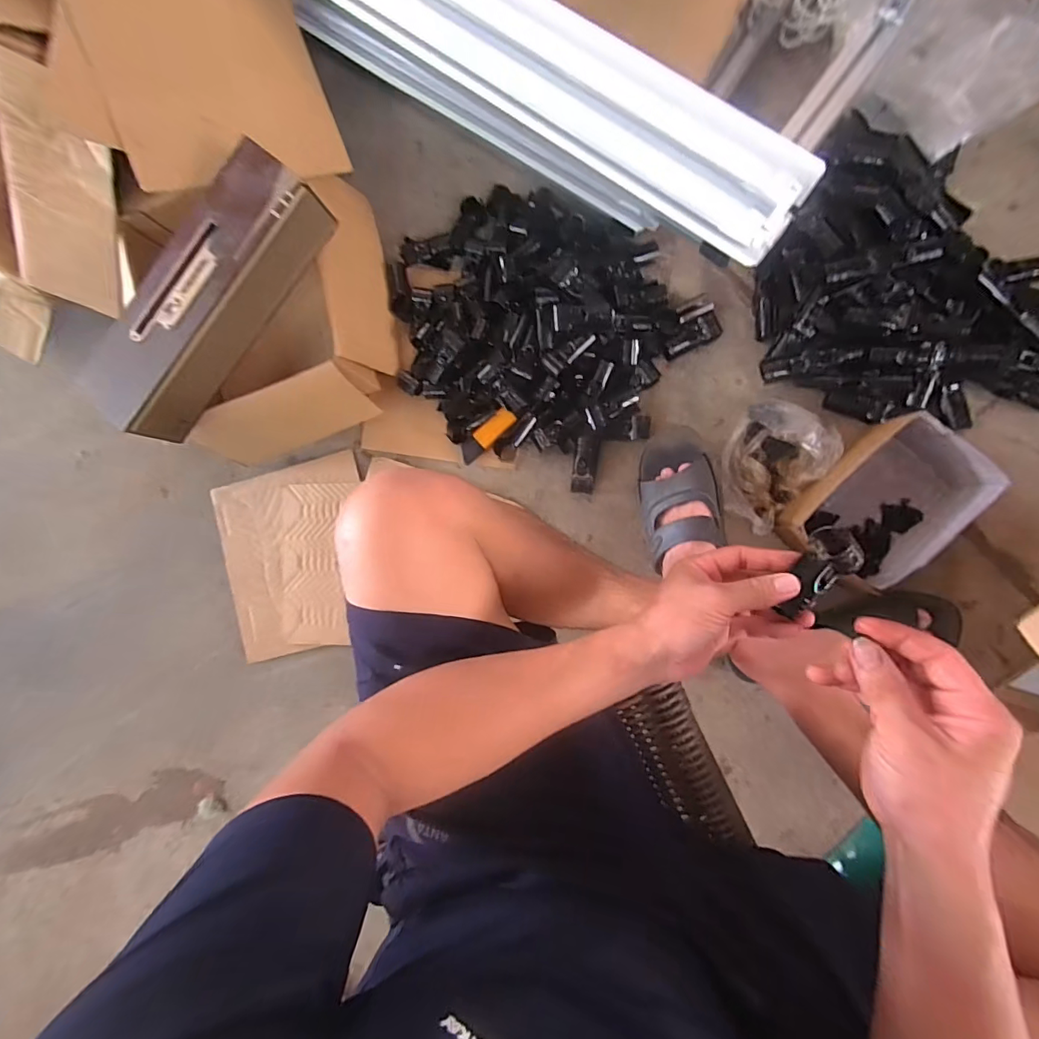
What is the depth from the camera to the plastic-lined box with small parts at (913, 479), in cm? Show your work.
Opposite edges: (795, 549), (935, 419)
Real span parallel to the image plane ≈ 24.6 cm
Span in pixels = sqrt((935 - 795)^2 + (549 - 419)^2) = 191 px
Focal length ≈ 470 px
Depth = focal length * real span / span in pixels = 470 * 24.6 / 191 = 60.5 cm
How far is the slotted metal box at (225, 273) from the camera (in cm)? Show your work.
Opposite edges: (295, 175), (117, 424)
Real span parallel to the image plane ≈ 39.2 cm
Span in pixels = sqrt((295 - 117)^2 + (424 - 175)^2) = 306 px
Depth = focal length * real span / span in pixels = 470 * 39.2 / 306 = 60.2 cm
